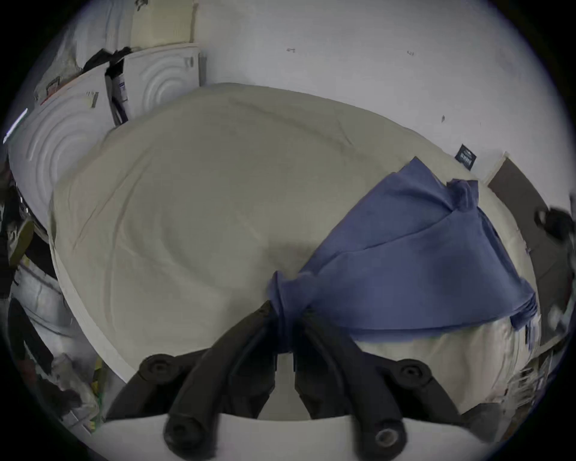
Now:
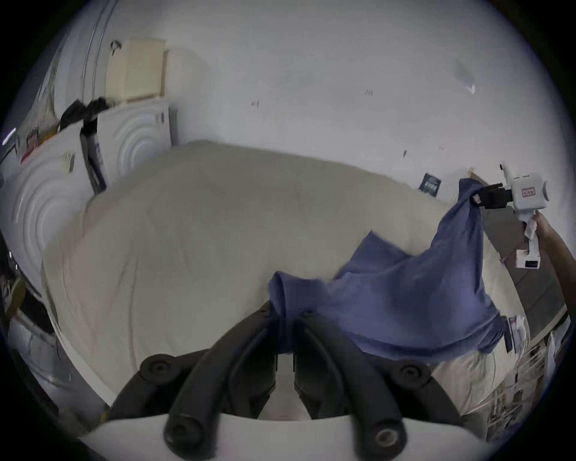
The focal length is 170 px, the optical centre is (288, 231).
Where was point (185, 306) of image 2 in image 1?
[196, 183]
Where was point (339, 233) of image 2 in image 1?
[379, 153]
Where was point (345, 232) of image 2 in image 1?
[385, 154]
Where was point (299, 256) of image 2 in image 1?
[338, 157]
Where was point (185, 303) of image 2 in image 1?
[197, 180]
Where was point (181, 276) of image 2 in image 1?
[199, 159]
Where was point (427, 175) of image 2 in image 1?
[463, 146]
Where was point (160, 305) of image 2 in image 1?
[166, 184]
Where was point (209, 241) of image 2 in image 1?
[237, 135]
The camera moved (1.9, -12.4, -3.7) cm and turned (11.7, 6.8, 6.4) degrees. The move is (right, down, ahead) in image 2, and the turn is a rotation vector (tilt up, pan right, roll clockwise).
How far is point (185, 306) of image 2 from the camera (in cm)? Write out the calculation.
Match in image 1: (196, 183)
Lens distortion: too large to triangulate
Depth by eye ≈ 21.5 cm
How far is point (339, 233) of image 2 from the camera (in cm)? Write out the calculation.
Match in image 1: (379, 153)
Lens distortion: too large to triangulate
Depth by eye ≈ 40.1 cm
